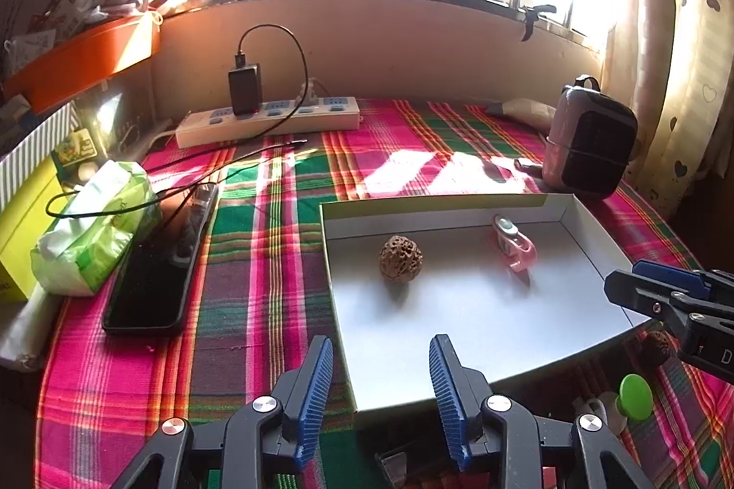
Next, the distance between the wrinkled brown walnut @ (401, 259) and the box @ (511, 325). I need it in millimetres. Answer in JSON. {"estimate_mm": 89}
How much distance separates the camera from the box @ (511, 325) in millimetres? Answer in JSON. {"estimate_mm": 199}
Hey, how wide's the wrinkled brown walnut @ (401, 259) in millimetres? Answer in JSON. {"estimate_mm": 29}
